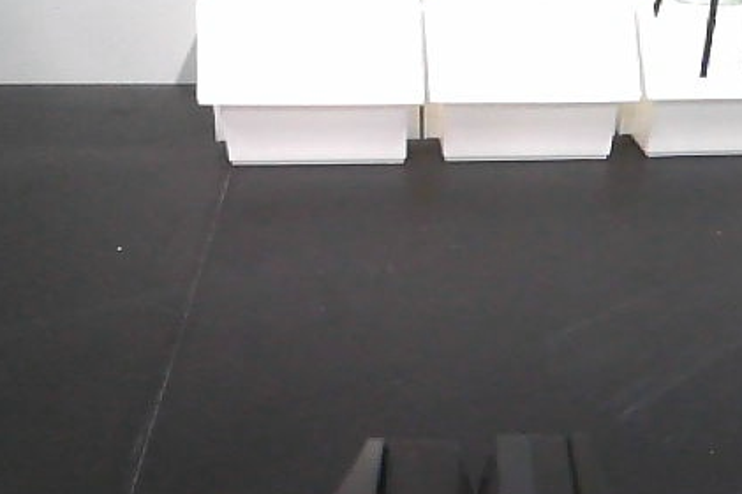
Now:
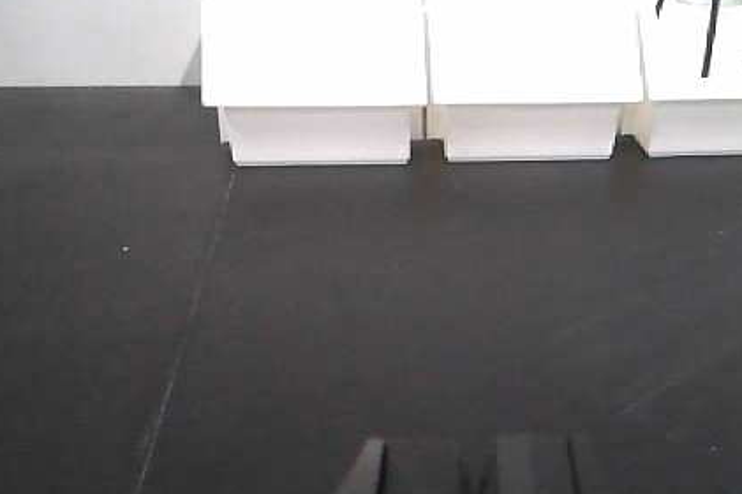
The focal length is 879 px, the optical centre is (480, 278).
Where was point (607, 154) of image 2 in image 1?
[605, 154]
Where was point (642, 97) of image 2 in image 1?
[640, 97]
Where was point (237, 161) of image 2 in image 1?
[232, 160]
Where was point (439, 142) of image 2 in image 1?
[436, 141]
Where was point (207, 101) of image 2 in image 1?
[202, 99]
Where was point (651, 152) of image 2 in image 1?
[649, 152]
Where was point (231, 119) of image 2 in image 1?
[227, 117]
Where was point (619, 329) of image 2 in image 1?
[617, 329]
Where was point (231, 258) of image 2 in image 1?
[226, 258]
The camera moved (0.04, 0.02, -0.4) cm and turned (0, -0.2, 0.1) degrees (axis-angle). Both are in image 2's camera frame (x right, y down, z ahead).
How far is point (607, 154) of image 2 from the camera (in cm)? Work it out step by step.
Match in image 1: (605, 154)
Lens distortion: small
Without the rotation = (605, 154) rotated by (0, 0.2, -0.1) degrees = (608, 154)
Shift in x = 608 − 607 = 1 px, too small to triangulate
Depth ≈ 66.6 cm
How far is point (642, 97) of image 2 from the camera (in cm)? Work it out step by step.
Match in image 1: (640, 97)
Lens distortion: small
Without the rotation = (640, 97) rotated by (0, 0.2, -0.1) degrees = (643, 97)
Shift in x = 643 − 642 = 1 px, too small to triangulate
Depth ≈ 63.1 cm
